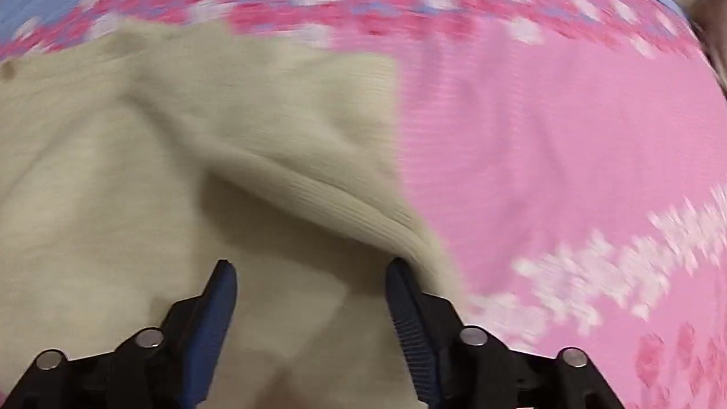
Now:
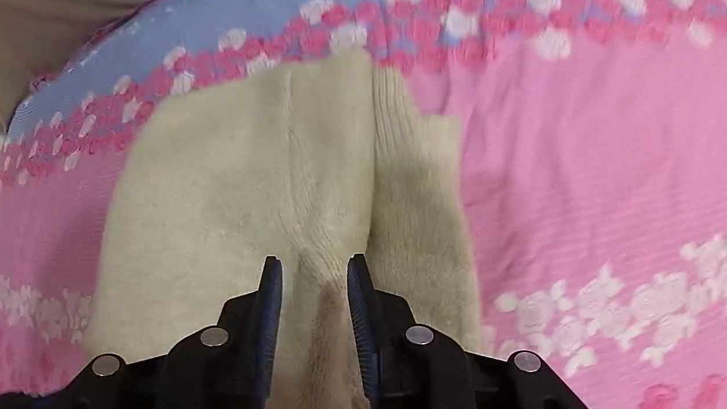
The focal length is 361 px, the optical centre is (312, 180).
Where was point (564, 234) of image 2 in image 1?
[560, 202]
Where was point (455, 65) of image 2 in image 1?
[436, 33]
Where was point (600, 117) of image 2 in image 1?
[573, 100]
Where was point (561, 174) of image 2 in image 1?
[549, 146]
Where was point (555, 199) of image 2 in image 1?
[548, 169]
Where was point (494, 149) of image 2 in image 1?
[487, 117]
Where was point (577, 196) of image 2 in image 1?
[565, 167]
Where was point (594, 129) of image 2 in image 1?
[569, 109]
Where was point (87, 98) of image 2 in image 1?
out of view
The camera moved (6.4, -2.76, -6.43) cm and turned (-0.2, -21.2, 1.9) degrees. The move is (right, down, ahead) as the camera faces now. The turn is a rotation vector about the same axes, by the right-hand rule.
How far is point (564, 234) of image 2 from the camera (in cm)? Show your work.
In image 1: (560, 202)
Lens distortion: too large to triangulate
Depth ~ 19.1 cm
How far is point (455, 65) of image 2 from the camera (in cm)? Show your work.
In image 1: (436, 33)
Lens distortion: too large to triangulate
Depth ~ 26.8 cm
